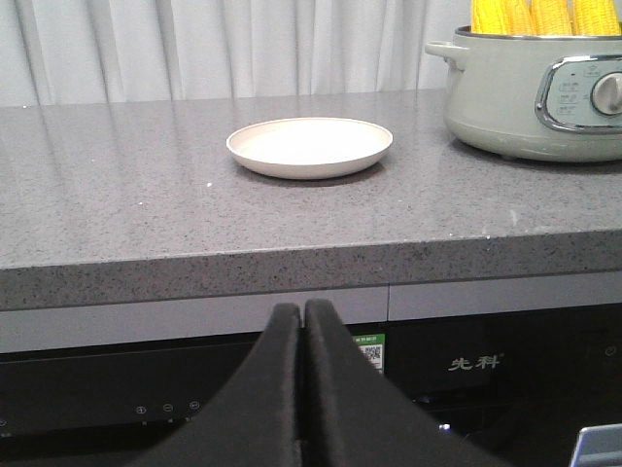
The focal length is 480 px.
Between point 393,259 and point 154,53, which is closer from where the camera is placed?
point 393,259

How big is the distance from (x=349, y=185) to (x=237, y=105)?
1.522 feet

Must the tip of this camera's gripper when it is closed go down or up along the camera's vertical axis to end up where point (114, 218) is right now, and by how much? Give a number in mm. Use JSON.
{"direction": "up", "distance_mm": 25}

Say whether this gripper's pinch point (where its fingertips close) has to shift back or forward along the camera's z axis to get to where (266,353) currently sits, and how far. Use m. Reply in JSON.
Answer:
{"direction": "back", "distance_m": 0.030}

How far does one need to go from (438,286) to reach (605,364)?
0.21 metres

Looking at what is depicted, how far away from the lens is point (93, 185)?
535mm

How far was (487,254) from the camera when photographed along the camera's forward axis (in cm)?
40.1

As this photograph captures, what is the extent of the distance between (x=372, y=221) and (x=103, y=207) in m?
0.26

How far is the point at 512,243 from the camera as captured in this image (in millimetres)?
398

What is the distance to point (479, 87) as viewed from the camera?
1.744 ft

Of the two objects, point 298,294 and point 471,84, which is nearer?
point 298,294

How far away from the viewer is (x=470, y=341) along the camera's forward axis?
0.45m

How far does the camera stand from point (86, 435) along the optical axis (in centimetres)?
45.8

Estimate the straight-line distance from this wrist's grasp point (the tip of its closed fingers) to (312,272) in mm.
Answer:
279

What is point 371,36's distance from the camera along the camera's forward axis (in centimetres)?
94.7

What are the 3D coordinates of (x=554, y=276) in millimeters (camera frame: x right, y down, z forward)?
(223, 56, 425)

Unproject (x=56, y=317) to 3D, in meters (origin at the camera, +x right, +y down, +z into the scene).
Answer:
(-0.200, 0.086, 0.400)

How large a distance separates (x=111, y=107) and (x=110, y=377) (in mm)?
616

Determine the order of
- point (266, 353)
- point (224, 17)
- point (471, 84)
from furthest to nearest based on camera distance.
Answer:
point (224, 17) → point (471, 84) → point (266, 353)

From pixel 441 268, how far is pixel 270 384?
348mm

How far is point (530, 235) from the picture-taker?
1.301ft

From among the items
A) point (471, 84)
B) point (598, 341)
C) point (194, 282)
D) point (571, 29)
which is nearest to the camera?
point (194, 282)

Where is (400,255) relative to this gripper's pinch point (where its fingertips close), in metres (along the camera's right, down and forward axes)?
(0.083, 0.005, 0.276)

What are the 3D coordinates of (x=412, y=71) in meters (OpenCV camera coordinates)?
(0.227, -0.286, 0.976)

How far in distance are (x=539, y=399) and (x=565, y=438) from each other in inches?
2.85

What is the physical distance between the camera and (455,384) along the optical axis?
0.47 metres

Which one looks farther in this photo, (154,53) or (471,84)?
(154,53)
